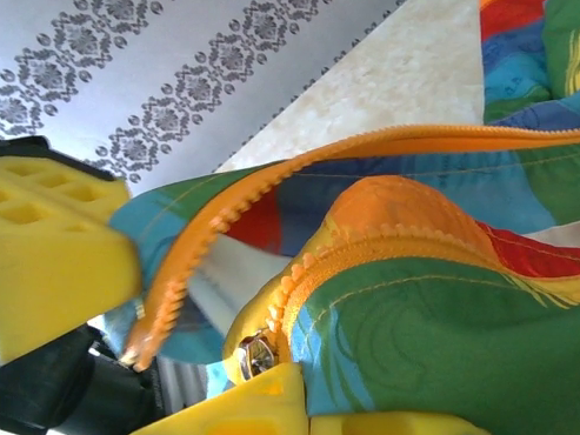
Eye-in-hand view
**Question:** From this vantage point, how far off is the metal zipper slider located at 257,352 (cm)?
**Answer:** I'd estimate 9.6 cm.

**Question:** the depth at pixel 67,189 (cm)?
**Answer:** Roughly 13.3 cm from the viewpoint.

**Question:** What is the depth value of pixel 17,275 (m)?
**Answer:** The camera is 0.107 m from pixel 17,275.

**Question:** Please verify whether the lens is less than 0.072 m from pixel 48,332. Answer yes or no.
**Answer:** no

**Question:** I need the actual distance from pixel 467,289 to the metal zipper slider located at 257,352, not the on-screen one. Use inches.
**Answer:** roughly 1.7 in

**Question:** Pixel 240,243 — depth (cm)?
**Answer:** It's 12.1 cm away.

